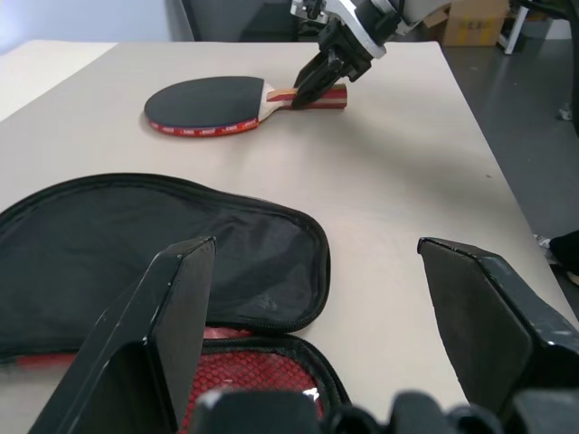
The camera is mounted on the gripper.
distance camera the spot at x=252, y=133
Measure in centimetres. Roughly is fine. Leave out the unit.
41
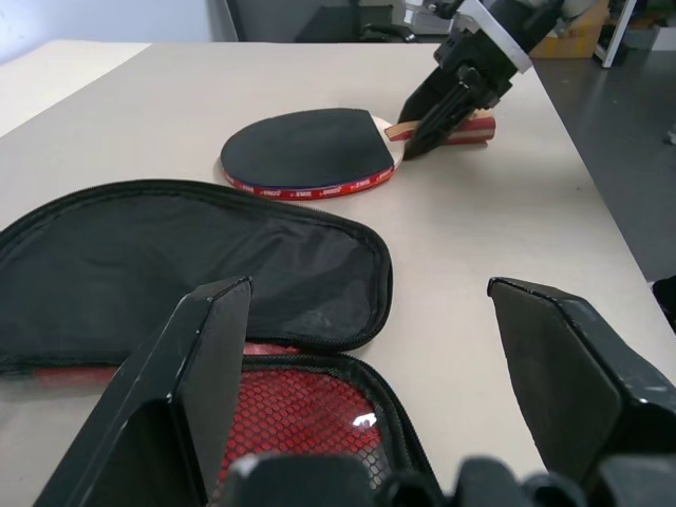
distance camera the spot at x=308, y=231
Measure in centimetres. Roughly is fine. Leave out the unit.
30
